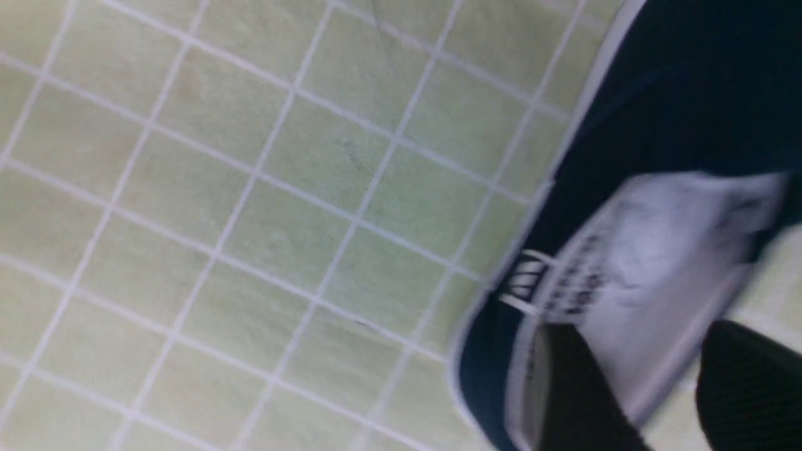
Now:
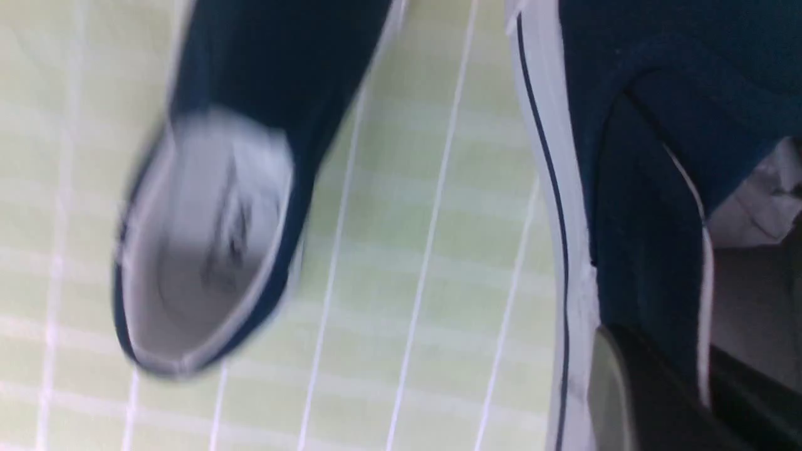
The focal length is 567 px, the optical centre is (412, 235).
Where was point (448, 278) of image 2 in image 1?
hidden
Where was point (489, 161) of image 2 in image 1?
out of view
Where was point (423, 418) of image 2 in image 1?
out of view
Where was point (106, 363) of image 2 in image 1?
[317, 406]
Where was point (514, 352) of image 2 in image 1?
out of view
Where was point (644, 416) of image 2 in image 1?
on the gripper
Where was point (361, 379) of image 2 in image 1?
out of view
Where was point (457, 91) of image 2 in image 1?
out of view
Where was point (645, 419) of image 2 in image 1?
on the gripper
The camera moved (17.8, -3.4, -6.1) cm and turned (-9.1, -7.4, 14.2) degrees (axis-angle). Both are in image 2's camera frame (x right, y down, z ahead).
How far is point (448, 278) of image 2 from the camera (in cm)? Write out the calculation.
Match in image 1: hidden, so can't triangulate
Estimated depth ≈ 30.8 cm
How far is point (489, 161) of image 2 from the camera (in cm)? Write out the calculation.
Match in image 1: out of view, so can't triangulate
Estimated depth ≈ 29.8 cm
